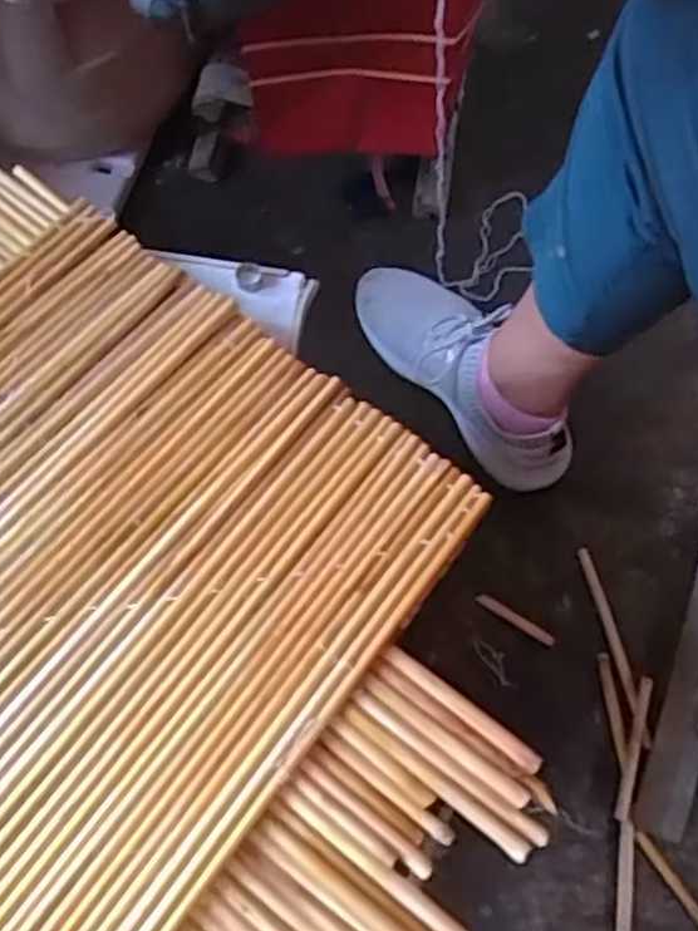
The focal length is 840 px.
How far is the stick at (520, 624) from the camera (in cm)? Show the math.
Edges: (477, 595), (554, 644)
Physical size: about 7.9 cm
Size in the image = sqrt((554 - 477)^2 + (644 - 595)^2) = 91 px
Depth = focal length * physical size / size in the image = 840 * 7.9 / 91 = 72.9 cm
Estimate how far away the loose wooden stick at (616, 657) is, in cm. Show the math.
Edges: (582, 547), (646, 744)
Physical size: about 17.7 cm
Size in the image = sqrt((646 - 582)^2 + (744 - 547)^2) = 207 px
Depth = focal length * physical size / size in the image = 840 * 17.7 / 207 = 71.8 cm
